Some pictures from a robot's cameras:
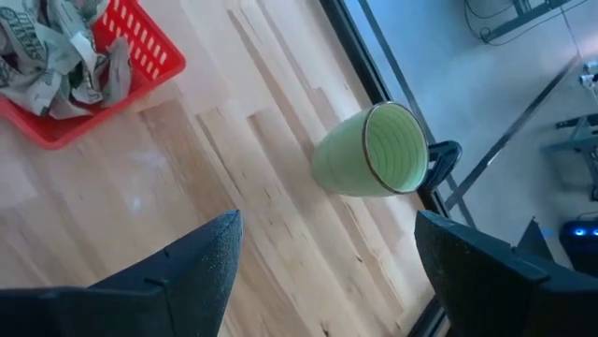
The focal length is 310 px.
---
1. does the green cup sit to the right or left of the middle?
right
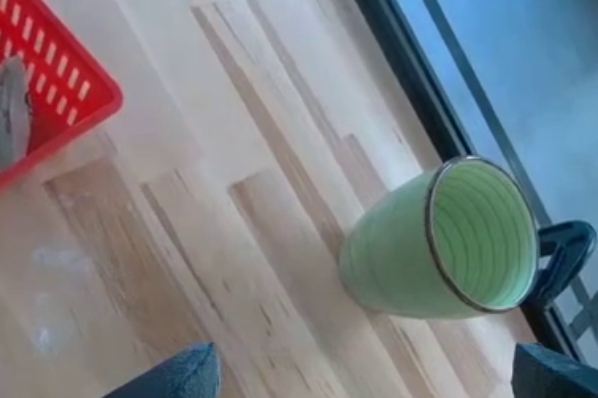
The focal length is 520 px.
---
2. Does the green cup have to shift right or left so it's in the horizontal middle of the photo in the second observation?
left
